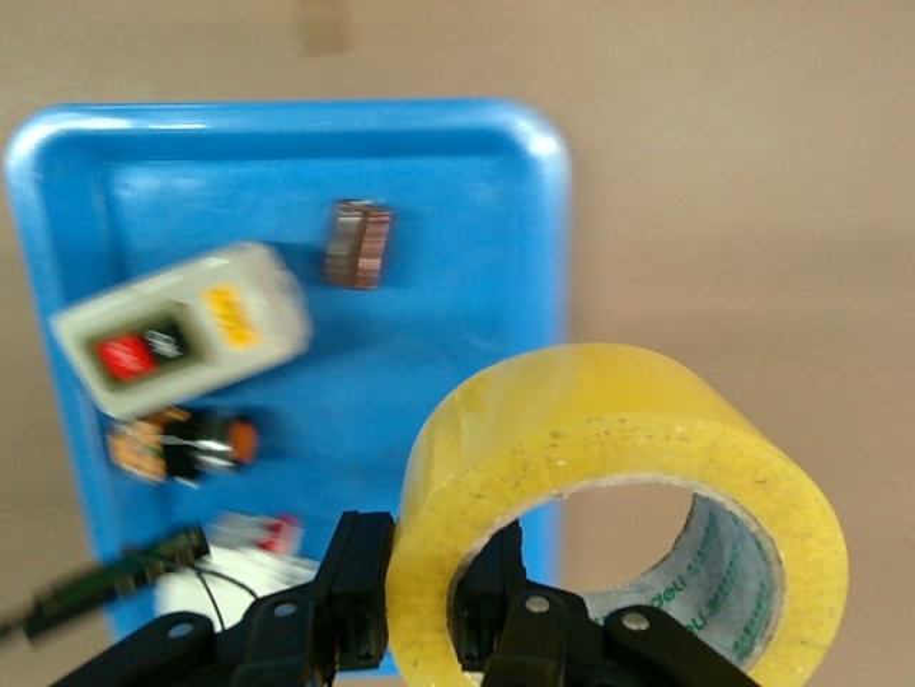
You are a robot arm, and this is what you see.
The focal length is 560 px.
The true width of the blue tray located at <125, 189> is 26.2 cm.
The distance from the blue tray located at <125, 189> to the tape located at <561, 421> is 28.1 cm.
From the camera's viewpoint, the closer of the tape located at <561, 421> and the blue tray located at <125, 189> is the tape.
